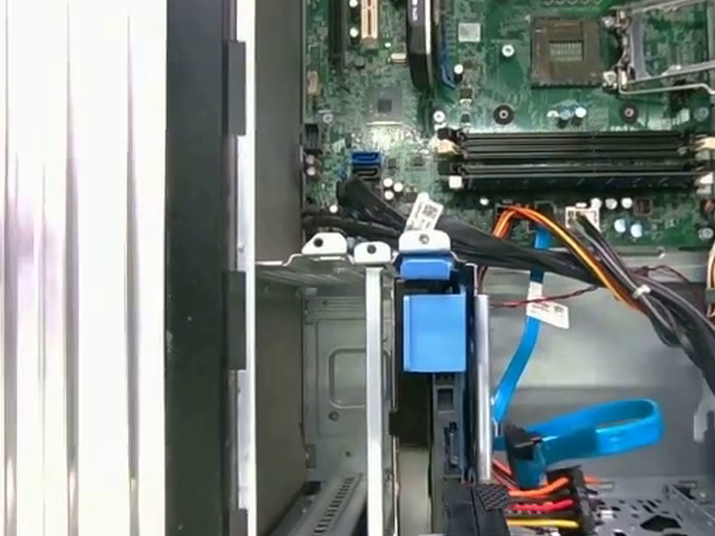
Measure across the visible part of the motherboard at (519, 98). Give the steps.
Actual size: about 24.1 cm
Edge pixels: (306, 98), (711, 98)
Size in pixels = 711 - 306 = 405 px
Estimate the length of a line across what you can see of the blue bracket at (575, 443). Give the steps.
Actual size: about 5.6 cm
Edge pixels: (509, 458), (662, 424)
Size in pixels = sqrt((662 - 509)^2 + (458 - 424)^2) = 157 px
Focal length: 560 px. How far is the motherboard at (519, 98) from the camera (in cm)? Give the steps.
Distance from the camera = focal length * actual size / size in pixels = 560 * 24.1 / 405 = 33.3 cm
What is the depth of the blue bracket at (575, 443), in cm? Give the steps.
Distance from the camera = focal length * actual size / size in pixels = 560 * 5.6 / 157 = 20.0 cm
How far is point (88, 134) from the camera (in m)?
0.358
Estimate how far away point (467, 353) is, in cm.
19.9
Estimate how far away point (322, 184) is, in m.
0.332
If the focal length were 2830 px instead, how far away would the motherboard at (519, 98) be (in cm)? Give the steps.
Distance from the camera = focal length * actual size / size in pixels = 2830 * 24.1 / 405 = 168.4 cm
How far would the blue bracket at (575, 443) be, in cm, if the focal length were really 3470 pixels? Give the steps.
Distance from the camera = focal length * actual size / size in pixels = 3470 * 5.6 / 157 = 123.8 cm
